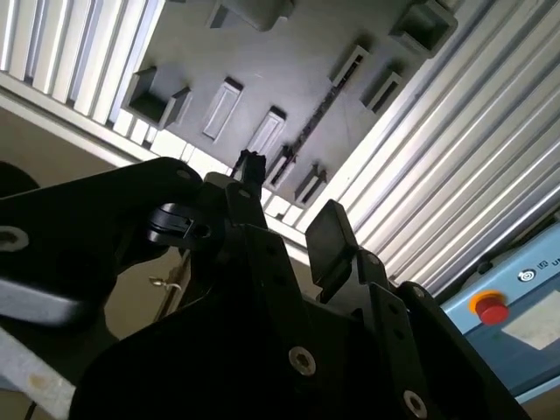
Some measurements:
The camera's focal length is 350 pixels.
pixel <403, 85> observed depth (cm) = 28.3
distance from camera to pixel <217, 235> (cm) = 10.2
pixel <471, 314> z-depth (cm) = 38.2
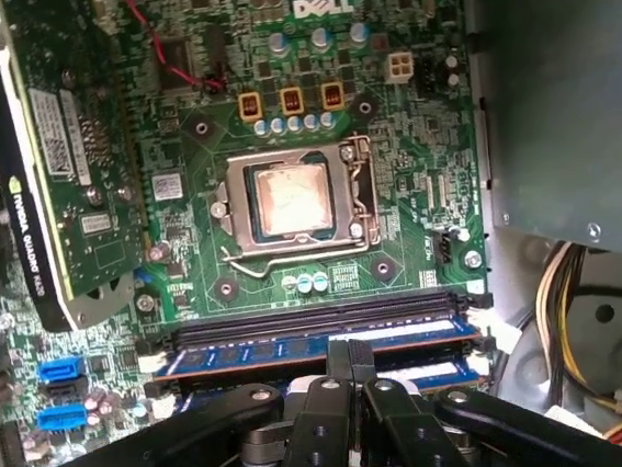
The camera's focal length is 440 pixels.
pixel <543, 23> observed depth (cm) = 15.3
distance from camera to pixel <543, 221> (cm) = 16.9
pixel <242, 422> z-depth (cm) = 10.3
